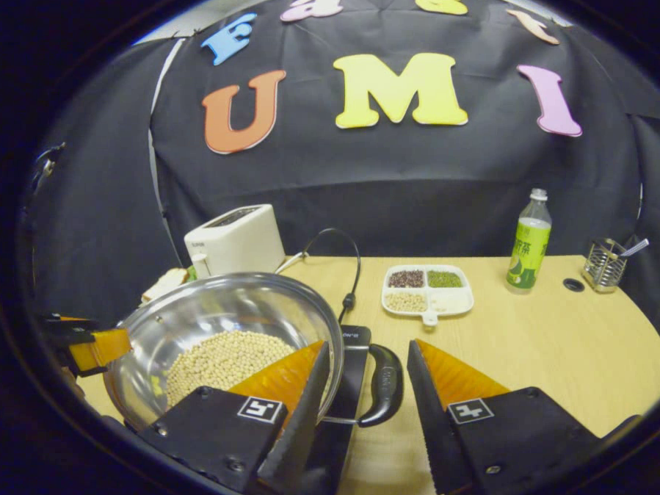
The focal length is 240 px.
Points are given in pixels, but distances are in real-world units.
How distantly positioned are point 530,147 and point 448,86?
299 mm

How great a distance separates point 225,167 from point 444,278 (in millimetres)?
692

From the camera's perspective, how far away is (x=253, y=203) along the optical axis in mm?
690

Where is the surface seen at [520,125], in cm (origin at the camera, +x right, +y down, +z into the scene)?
(50.0, -39.5, 40.2)

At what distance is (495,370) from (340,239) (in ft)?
1.829

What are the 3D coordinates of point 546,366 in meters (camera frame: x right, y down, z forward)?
(0.281, 0.184, 0.172)

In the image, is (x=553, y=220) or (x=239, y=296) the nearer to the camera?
(x=239, y=296)

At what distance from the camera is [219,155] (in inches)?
24.58

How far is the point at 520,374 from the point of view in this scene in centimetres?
18.4

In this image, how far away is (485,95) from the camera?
0.409 meters

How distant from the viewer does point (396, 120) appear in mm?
526

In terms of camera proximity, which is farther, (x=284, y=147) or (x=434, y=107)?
(x=284, y=147)

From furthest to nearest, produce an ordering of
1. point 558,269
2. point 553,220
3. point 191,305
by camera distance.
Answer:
1. point 553,220
2. point 558,269
3. point 191,305

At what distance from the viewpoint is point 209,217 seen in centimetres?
71.7

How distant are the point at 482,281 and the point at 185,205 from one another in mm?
913

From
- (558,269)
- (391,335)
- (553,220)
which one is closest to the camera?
(391,335)

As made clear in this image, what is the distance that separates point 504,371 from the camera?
201 millimetres

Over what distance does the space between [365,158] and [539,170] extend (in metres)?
0.508

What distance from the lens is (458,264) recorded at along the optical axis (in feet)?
1.556

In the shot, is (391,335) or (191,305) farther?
(391,335)

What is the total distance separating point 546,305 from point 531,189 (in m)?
0.401

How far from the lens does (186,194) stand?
691 millimetres

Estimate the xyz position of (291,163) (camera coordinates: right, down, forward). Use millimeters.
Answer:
(-116, -270, 632)
